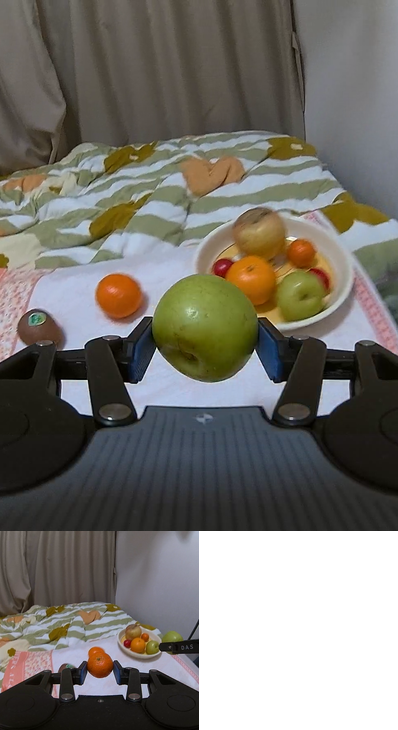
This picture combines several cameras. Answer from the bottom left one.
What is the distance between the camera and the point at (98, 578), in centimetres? Approximately 145.7 cm
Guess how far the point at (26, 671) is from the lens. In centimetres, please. Approximately 31.7 cm
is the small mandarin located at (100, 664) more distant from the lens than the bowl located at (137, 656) No
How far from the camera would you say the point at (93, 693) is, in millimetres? Approximately 278 mm
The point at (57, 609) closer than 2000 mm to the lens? Yes
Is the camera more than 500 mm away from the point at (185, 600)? Yes
